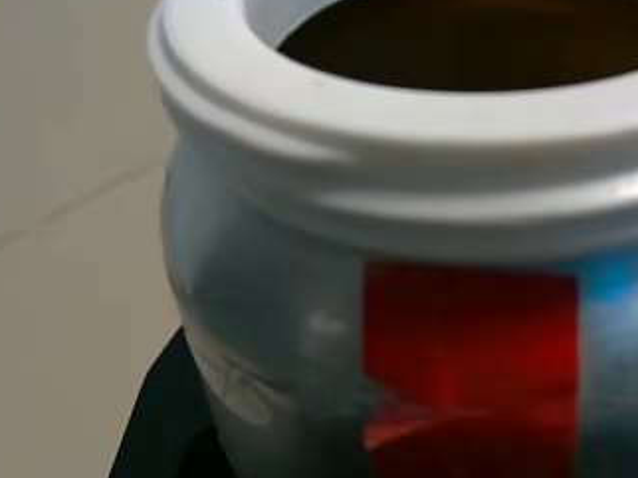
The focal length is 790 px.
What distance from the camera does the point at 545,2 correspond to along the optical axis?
8.3cm

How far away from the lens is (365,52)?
8.9 centimetres

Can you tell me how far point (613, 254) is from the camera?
58 mm

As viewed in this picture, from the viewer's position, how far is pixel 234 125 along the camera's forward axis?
0.203 feet

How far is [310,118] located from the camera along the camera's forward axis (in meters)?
0.058

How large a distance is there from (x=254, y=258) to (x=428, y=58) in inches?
1.45

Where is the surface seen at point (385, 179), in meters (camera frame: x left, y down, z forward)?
(-0.005, -0.004, 0.057)

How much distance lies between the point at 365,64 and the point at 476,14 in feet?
0.046

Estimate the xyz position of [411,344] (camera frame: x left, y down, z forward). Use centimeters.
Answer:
(-0.7, 0.8, 6.0)

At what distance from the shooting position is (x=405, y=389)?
2.41 inches

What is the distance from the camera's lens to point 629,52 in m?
0.080

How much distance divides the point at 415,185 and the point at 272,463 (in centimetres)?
3.2

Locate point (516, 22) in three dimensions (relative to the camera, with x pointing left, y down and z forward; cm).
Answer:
(-2.2, -2.4, 8.6)

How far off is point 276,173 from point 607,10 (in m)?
0.044

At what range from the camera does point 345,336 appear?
63 millimetres

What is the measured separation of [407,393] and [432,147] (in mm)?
19

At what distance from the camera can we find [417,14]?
8.7 cm
